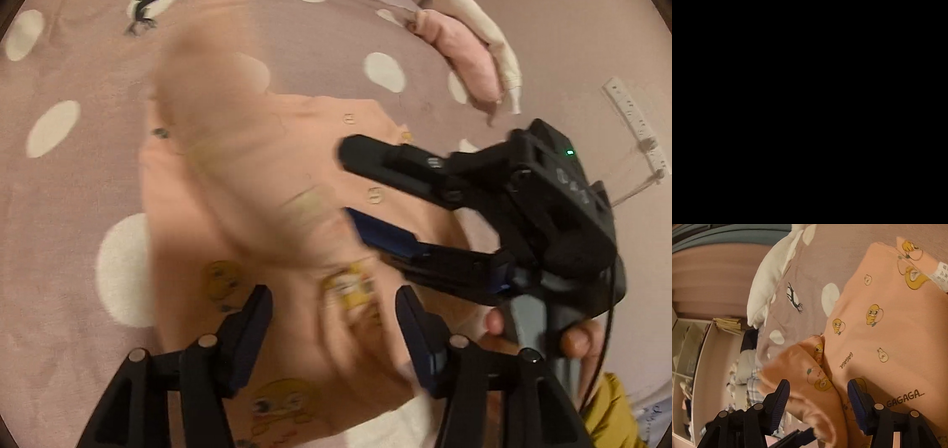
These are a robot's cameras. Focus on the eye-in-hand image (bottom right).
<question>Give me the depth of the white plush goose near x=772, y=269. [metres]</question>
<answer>That's 0.485 metres.</answer>
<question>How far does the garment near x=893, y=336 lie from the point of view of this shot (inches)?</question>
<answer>It's about 3.4 inches away.</answer>
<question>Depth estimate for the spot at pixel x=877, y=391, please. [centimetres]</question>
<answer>About 9.3 centimetres.</answer>
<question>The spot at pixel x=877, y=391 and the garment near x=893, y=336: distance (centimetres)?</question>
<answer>4.9 centimetres or so.</answer>
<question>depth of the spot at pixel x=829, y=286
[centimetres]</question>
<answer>23.1 centimetres.</answer>
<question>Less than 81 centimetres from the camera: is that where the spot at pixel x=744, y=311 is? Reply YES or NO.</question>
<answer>NO.</answer>
